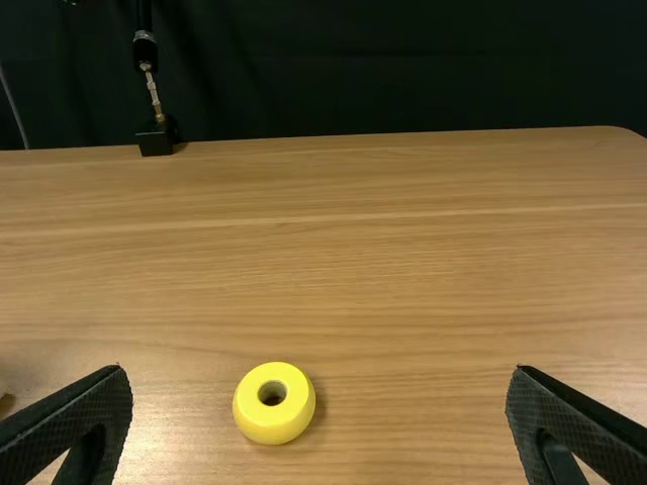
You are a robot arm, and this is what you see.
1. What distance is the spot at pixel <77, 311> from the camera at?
32.0 cm or so.
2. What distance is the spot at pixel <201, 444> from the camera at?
22.9 cm or so.
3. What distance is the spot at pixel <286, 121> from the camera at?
70.7 cm or so.
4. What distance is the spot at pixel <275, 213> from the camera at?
43.0 cm or so.
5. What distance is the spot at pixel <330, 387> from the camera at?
25.6 cm or so.
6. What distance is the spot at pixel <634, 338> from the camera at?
27.7 cm or so.
